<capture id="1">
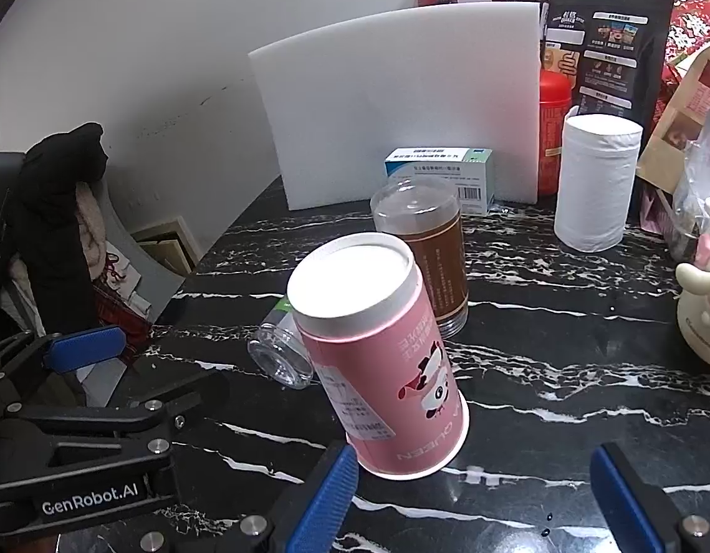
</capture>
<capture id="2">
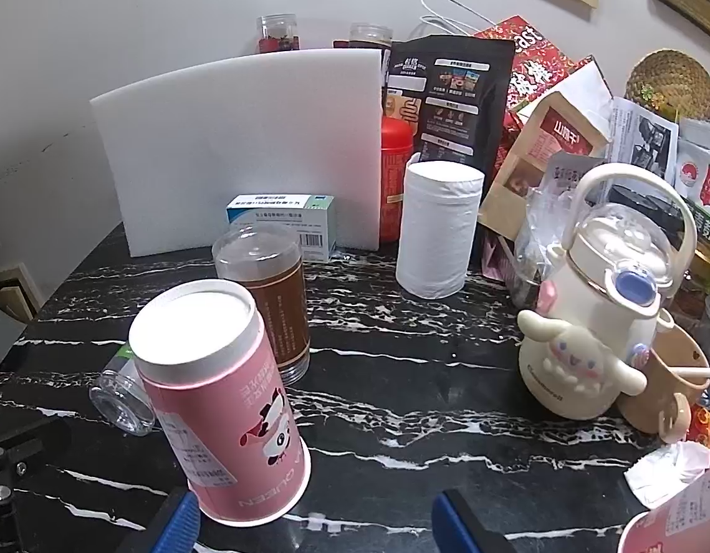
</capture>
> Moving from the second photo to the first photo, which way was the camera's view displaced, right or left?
left
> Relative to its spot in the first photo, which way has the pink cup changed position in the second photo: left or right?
left
